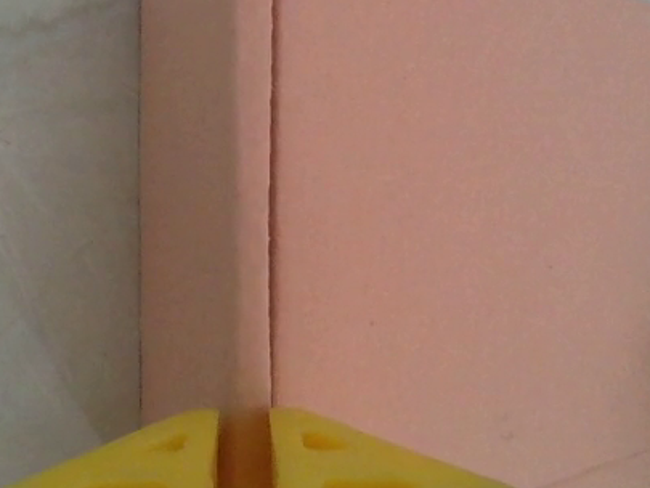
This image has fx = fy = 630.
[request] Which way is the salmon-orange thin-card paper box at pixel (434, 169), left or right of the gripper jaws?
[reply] Right
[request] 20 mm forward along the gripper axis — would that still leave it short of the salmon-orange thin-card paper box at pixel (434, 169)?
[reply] Yes
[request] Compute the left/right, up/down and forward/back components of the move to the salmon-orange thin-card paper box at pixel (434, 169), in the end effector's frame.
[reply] Right by 33 mm, up by 31 mm, forward by 31 mm
